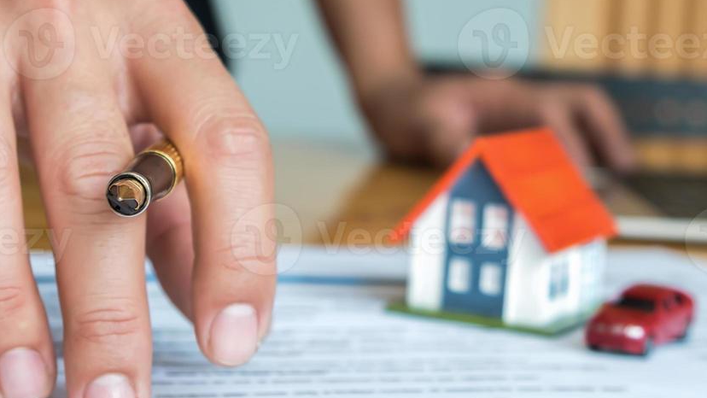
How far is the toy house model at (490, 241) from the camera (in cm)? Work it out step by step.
Edges: (392, 233), (617, 231)
Actual size ≈ 10.2 cm
Apparent size = √((617 − 392)² + (233 − 231)²) = 225 px
Focal length ≈ 1150 px
Depth = focal length × actual size ÷ apparent size = 1150 × 10.2 ÷ 225 = 52.1 cm
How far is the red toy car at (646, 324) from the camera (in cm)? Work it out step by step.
Edges: (588, 321), (693, 321)
Actual size ≈ 4.3 cm
Apparent size = 693 − 588 = 105 px
Depth = focal length × actual size ÷ apparent size = 1150 × 4.3 ÷ 105 = 47.1 cm
